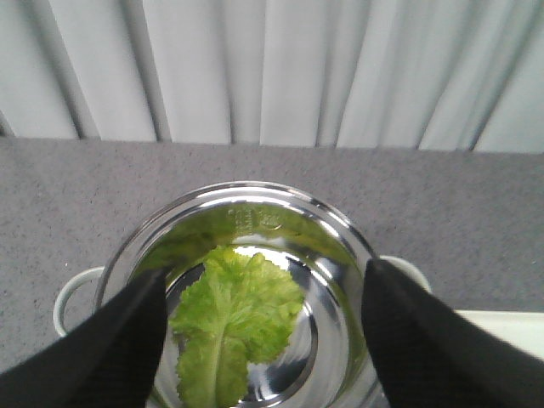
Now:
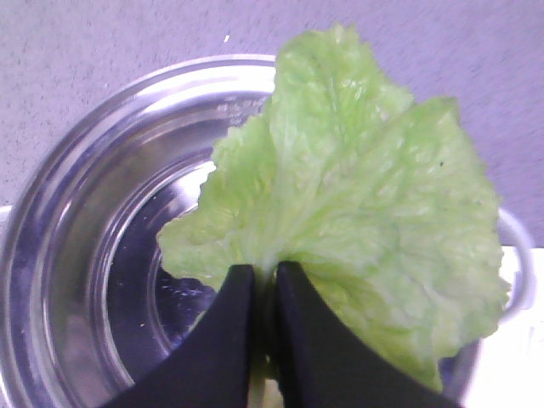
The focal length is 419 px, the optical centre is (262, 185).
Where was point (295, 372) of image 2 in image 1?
on the gripper
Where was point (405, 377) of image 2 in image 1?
on the gripper
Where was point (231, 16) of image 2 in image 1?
[236, 169]
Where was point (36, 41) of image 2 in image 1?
[105, 187]
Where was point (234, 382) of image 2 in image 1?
on the gripper
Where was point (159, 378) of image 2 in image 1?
on the gripper
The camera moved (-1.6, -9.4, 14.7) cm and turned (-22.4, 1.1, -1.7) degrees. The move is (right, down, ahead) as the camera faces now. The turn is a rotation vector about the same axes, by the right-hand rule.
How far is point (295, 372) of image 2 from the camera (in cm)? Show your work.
In image 1: it moves with the camera, so can't triangulate
Depth by eye ~ 7.7 cm
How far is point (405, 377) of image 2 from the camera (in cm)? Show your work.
In image 1: it moves with the camera, so can't triangulate
Depth by eye ~ 6.6 cm
